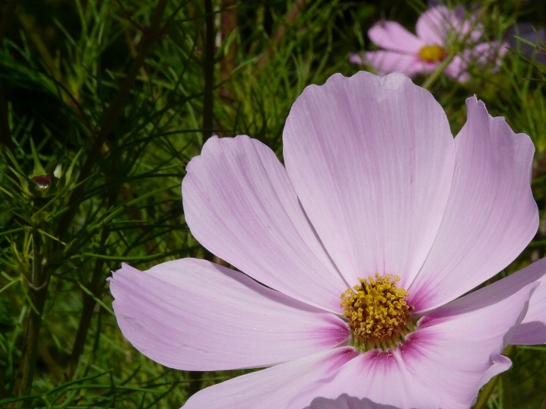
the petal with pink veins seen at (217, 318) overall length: 3.6 cm
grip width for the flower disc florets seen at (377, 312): 1.2 cm
